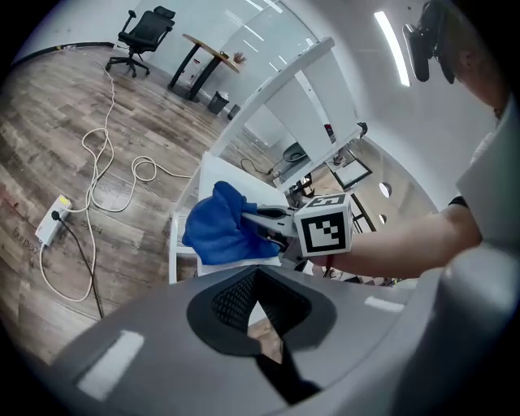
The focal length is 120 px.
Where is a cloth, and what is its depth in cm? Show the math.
Position in the image: (218, 229)
Opposite edges: (204, 264), (257, 207)
Size in pixels = sqrt((257 - 204)^2 + (264 - 207)^2) = 78 px
True size: about 14.0 cm
Depth = focal length * true size / size in pixels = 120 * 14.0 / 78 = 21.5 cm
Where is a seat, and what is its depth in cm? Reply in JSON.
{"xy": [207, 175], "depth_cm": 26.5}
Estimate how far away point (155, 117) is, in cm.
73.1
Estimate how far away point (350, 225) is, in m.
0.132
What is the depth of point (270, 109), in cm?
25.2
